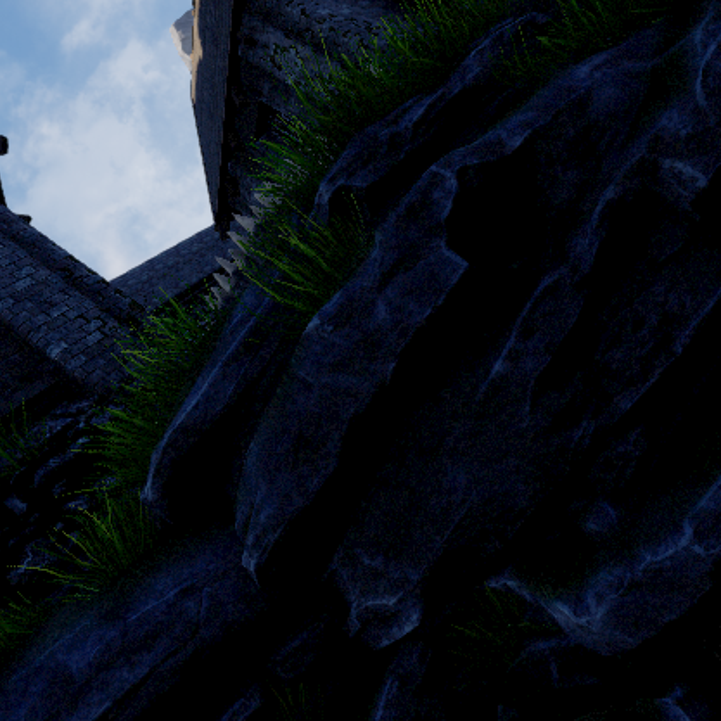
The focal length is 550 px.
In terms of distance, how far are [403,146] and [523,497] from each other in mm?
2775

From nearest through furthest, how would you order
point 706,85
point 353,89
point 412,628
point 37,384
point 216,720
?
point 706,85 < point 412,628 < point 216,720 < point 353,89 < point 37,384

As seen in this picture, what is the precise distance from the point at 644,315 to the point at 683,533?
132cm

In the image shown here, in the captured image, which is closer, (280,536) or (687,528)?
(687,528)

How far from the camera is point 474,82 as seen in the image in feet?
14.3

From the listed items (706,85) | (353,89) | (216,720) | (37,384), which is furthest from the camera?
(37,384)

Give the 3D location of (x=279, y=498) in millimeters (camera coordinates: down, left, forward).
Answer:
(858, 506, 3674)

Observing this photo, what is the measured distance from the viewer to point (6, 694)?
13.7 ft

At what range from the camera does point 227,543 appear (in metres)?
4.34

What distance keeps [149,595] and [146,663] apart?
417 mm

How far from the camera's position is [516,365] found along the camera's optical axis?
11.0ft

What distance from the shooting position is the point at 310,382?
351 cm

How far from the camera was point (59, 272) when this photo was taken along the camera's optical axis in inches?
355

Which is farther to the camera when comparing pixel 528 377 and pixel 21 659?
pixel 21 659

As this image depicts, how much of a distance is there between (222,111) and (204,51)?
216 centimetres

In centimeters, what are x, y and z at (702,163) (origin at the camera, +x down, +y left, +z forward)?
(-121, -210, 318)

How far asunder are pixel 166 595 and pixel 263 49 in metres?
11.4

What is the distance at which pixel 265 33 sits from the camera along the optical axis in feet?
37.5

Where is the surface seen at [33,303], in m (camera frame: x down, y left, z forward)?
(-0.88, 4.76, 8.31)

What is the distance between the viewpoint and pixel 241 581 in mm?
4177

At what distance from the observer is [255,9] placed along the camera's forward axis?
11442 mm

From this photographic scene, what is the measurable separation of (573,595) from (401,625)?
116 cm
